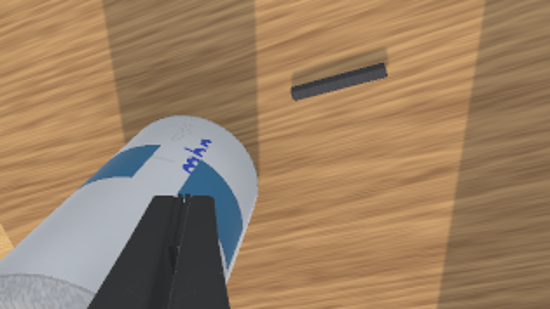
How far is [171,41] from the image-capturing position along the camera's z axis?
0.209m

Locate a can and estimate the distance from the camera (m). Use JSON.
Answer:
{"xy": [77, 257], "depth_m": 0.124}

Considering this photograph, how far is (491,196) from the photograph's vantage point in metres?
0.218

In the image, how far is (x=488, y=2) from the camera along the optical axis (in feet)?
0.607

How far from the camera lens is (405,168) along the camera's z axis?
218 mm

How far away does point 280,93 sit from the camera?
212 millimetres
